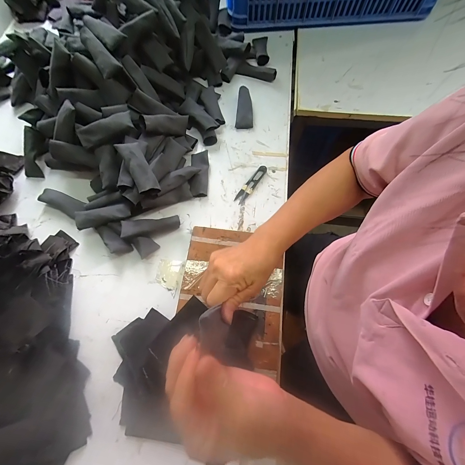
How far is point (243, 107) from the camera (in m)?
0.544
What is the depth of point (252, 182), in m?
0.491
